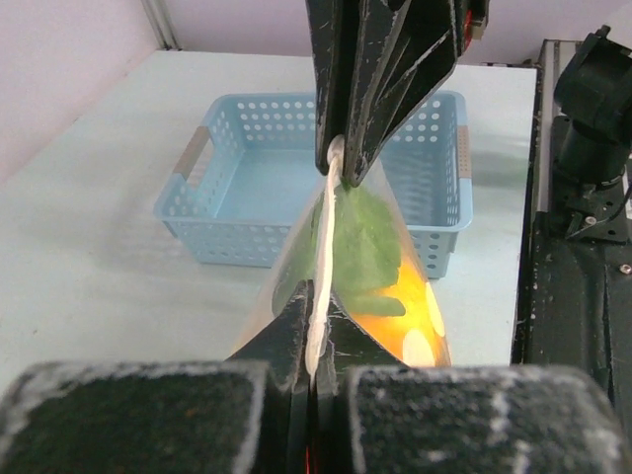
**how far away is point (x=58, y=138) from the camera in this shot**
approximately 0.687 metres

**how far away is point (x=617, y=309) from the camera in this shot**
approximately 0.360 metres

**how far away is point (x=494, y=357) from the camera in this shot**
approximately 0.357 metres

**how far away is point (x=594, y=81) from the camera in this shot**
approximately 0.367 metres

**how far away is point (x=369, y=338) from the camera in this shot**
approximately 0.093 metres

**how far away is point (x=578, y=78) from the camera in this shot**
approximately 0.377 metres

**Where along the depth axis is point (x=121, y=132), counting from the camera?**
approximately 0.671 metres

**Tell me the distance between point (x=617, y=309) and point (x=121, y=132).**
approximately 0.685 metres

